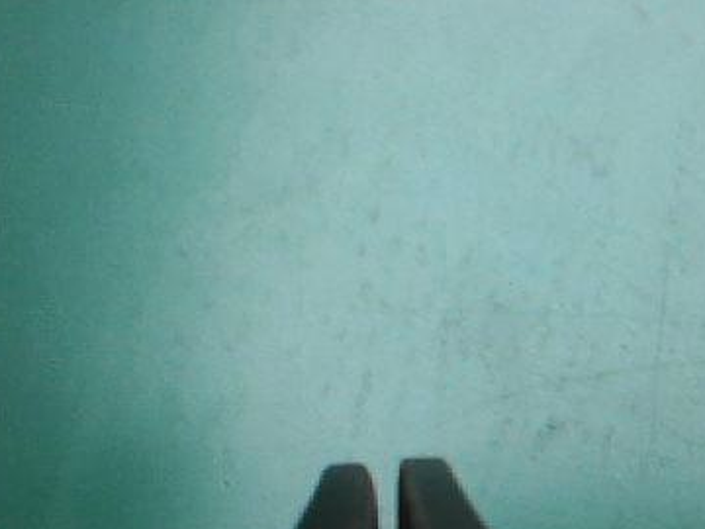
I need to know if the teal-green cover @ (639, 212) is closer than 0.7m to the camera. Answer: yes
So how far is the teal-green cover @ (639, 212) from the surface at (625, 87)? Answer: I'd say 0.040m.
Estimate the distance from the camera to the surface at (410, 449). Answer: Maybe 0.261m.
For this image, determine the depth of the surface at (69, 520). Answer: About 0.235m from the camera.
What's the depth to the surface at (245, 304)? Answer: That's 0.256m.
